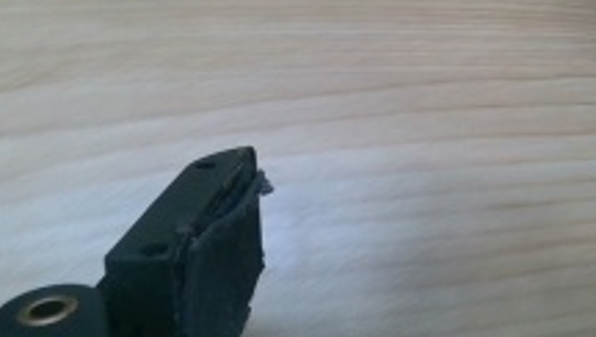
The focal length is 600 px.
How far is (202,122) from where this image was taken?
0.498ft

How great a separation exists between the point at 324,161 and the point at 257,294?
0.119ft

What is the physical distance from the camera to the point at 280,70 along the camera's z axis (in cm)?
16.1

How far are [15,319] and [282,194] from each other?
3.13 inches

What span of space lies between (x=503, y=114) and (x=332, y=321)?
0.073 metres

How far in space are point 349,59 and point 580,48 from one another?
0.234 ft

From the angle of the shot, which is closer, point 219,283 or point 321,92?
point 219,283

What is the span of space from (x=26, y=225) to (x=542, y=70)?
0.450ft

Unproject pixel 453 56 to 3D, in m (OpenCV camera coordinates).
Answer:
(0.044, -0.032, 0.166)

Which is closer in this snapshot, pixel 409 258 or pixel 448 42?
pixel 409 258

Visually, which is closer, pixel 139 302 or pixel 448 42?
pixel 139 302

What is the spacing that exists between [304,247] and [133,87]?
6.0 cm

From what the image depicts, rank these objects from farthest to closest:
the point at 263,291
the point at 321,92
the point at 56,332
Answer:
the point at 321,92 > the point at 263,291 > the point at 56,332

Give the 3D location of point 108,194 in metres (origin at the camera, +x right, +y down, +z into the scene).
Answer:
(-0.042, 0.006, 0.142)

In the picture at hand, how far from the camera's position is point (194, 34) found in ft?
0.542

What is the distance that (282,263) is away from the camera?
0.135 metres

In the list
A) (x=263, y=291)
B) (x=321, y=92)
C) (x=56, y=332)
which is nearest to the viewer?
(x=56, y=332)

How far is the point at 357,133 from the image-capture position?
152 mm

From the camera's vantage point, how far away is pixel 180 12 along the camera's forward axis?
16.9cm

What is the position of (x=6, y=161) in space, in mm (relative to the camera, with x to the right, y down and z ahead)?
(-65, -2, 145)

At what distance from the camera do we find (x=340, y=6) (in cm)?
17.3

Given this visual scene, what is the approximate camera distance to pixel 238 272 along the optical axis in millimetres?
91

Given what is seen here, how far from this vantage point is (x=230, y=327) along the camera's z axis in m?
0.088
